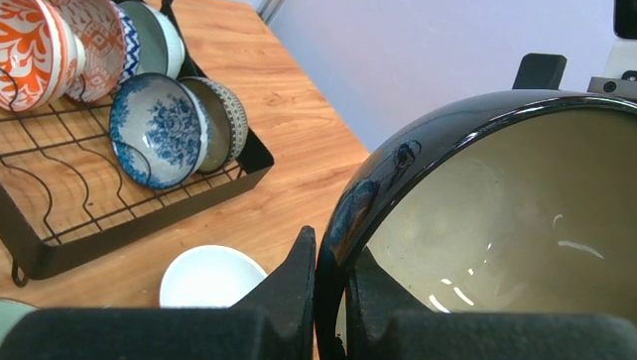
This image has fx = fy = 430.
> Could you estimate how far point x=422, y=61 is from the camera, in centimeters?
81.7cm.
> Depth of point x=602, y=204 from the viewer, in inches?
5.3in.
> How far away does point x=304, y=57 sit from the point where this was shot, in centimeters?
95.9cm.
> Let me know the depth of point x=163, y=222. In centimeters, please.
42.4cm.
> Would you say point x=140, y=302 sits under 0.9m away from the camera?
Yes.
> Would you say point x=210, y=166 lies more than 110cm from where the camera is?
No.
